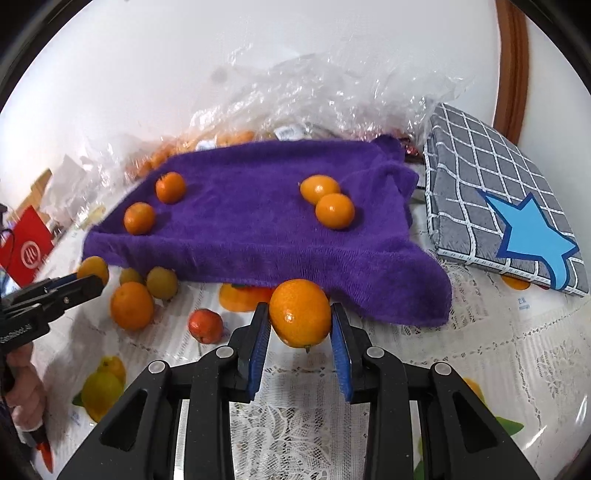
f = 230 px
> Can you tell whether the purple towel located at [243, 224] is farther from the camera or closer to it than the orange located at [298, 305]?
Farther.
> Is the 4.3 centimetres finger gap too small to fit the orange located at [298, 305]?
No.
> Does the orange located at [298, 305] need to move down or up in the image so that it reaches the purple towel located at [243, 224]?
Up.
